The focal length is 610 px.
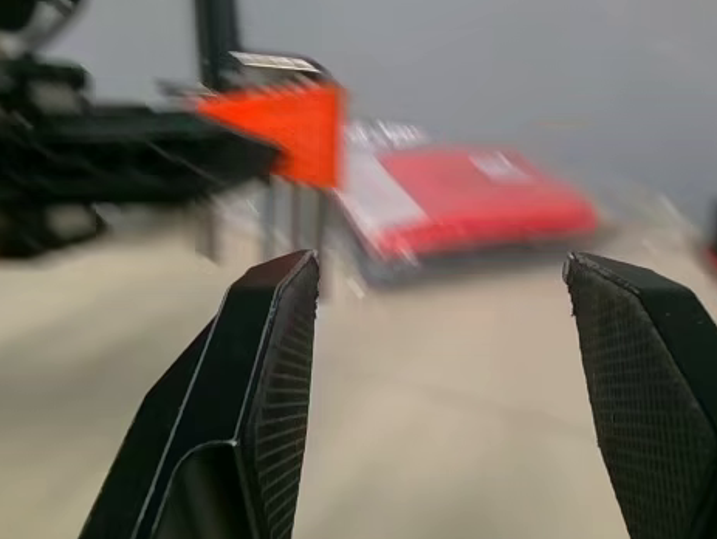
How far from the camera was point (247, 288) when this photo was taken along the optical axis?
0.08 m

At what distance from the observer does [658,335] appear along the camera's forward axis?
0.07 metres

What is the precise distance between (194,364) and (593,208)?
0.52m

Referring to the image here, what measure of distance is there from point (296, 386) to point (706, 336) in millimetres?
50

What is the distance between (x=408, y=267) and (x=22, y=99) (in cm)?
31.0

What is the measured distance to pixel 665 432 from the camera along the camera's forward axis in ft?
0.22

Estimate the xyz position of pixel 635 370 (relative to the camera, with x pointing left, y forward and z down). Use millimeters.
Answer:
(-34, 73, 12)

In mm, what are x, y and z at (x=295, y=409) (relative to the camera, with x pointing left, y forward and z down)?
(8, 79, 18)

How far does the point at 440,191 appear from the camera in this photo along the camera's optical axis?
49.1 centimetres

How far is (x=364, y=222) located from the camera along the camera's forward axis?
0.45m

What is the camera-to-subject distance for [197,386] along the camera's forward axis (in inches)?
2.61

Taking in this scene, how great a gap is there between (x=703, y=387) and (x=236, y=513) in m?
0.05

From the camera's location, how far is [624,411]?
7.6 cm

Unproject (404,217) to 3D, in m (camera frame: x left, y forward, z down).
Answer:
(-0.035, 0.447, -0.038)

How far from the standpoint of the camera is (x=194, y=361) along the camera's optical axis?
0.233ft

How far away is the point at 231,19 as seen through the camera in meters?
0.83

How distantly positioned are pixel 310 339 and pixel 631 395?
0.144ft

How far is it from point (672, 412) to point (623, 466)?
1.6 cm
